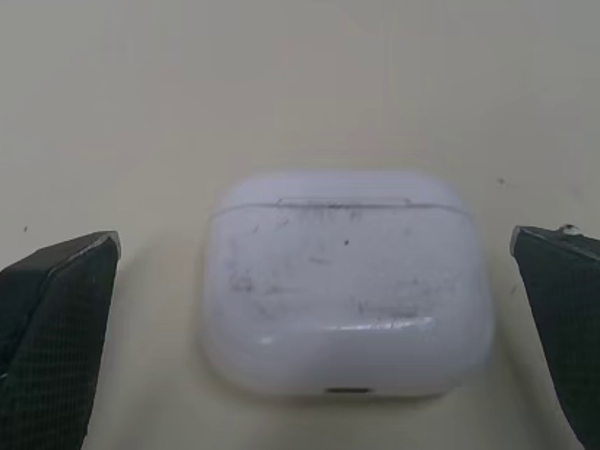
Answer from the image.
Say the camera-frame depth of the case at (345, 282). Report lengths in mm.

Looks like 91 millimeters.

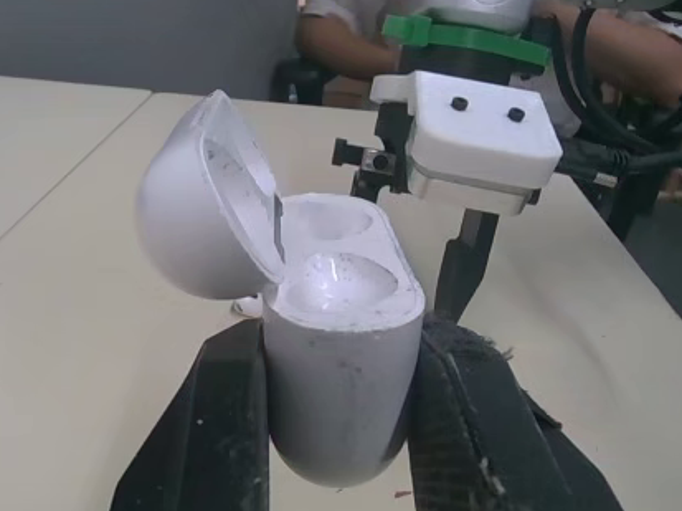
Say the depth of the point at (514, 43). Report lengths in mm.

Looks like 265 millimeters.

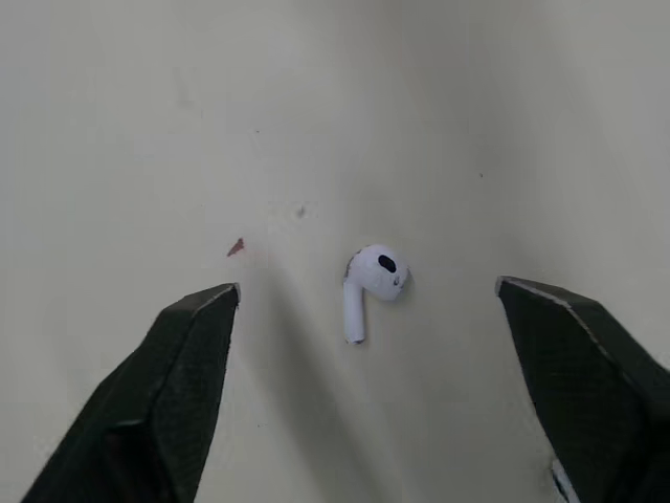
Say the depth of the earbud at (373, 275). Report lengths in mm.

Looks like 122 millimeters.

